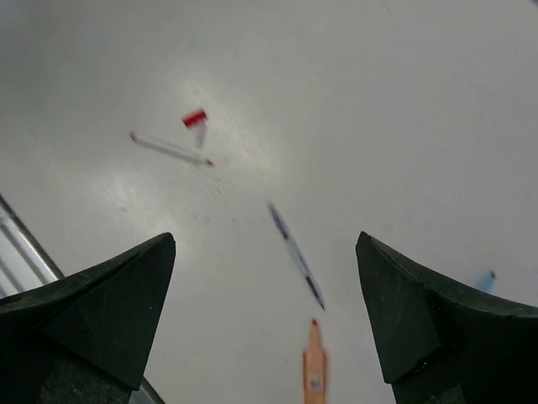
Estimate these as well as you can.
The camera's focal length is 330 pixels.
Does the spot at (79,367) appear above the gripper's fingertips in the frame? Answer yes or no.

no

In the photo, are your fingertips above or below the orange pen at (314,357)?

above

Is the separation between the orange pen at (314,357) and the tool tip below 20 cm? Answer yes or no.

no

